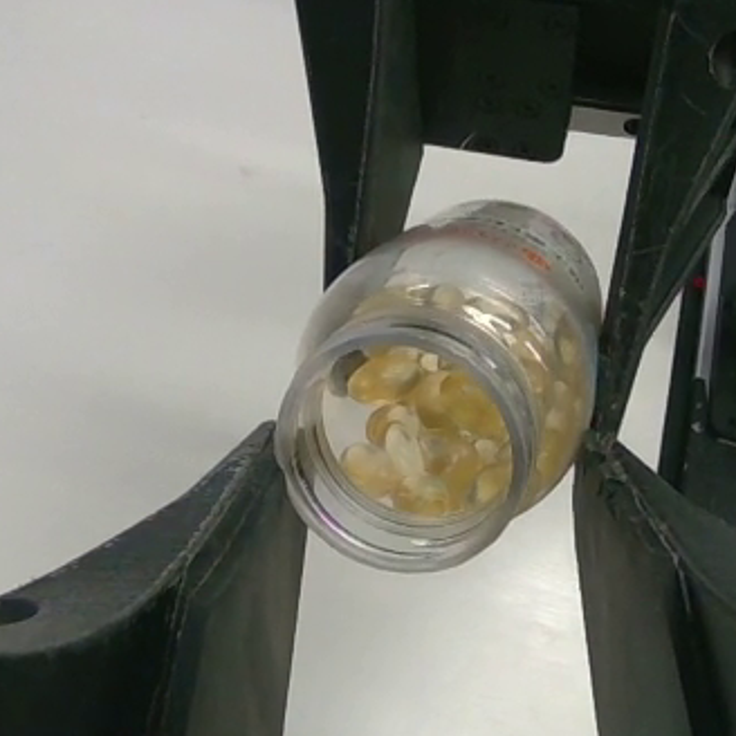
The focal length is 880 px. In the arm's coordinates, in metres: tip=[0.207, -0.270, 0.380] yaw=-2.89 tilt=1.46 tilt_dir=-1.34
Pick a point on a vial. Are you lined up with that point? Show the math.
Vial: at (438, 400)
Spot straight below the gripper: (437, 444)
Offset right in the picture ≈ -0.002 m
Offset up in the picture ≈ -0.005 m (as if seen from straight overhead; perspective puts the point's pixel above the landing spot)
Picture right, in the arm's axes = (cos(yaw), sin(yaw)) = (cos(-2.89), sin(-2.89)) = (-0.969, -0.249)
Picture up, in the arm's axes = (-sin(yaw), cos(yaw)) = (0.249, -0.969)
Move = offset right * picture right + offset up * picture up = -0.002 * (-0.969, -0.249) + (-0.005) * (0.249, -0.969) = (0.001, 0.005) m
New position = tip + move = (0.207, -0.270) + (0.001, 0.005) = (0.208, -0.265) m
Distance to move = sqrt(0.001^2 + 0.005^2) = 0.005 m
Lined up (within 0.02 m)? 0.005 < 0.02, so yes
